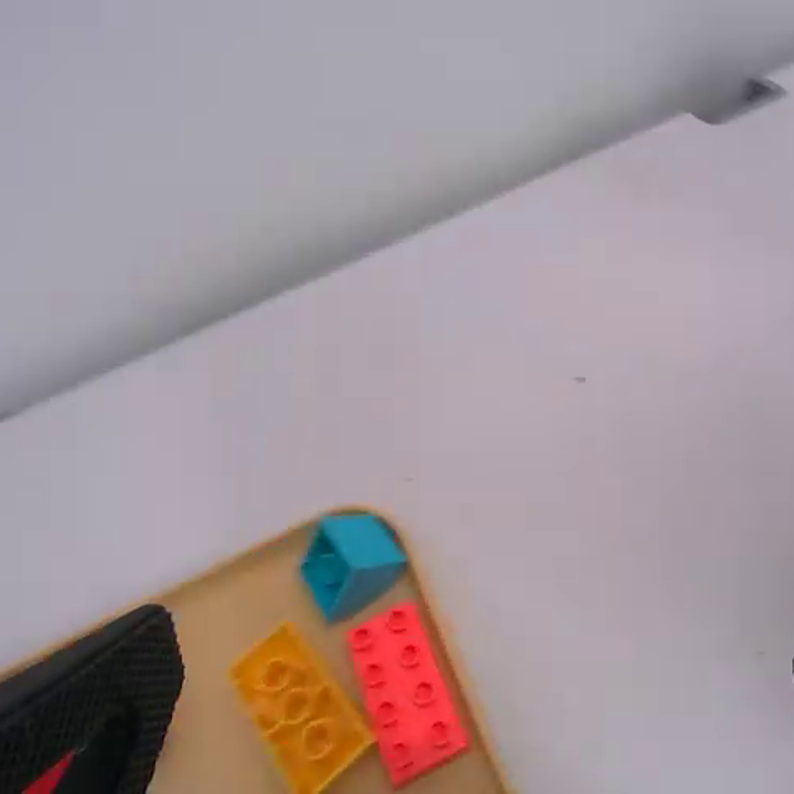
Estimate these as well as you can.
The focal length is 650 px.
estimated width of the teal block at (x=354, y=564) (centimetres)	4.5
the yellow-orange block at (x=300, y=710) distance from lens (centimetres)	24.6
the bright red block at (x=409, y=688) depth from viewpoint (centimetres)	25.3
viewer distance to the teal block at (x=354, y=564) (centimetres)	27.0
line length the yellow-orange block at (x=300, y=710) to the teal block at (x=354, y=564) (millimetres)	58
